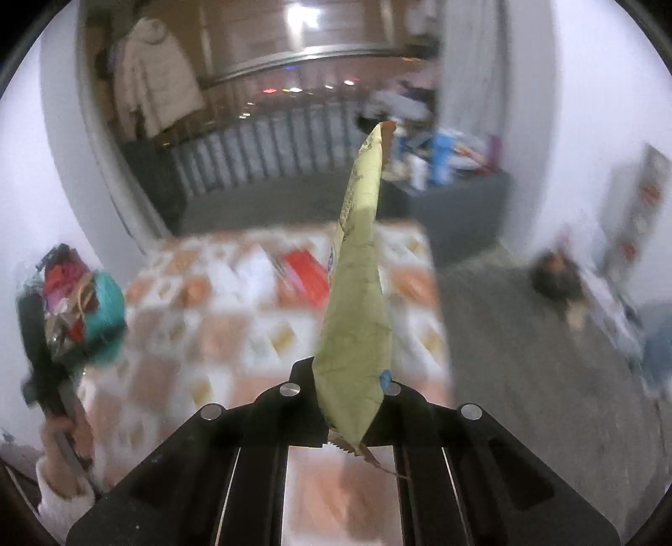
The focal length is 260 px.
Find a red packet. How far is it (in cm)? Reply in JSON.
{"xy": [305, 275], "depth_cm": 42.5}
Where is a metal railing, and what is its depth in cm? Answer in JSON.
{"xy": [269, 156], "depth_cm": 204.5}
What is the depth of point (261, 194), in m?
1.92
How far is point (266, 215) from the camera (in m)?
1.64
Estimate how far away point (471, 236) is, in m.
0.97
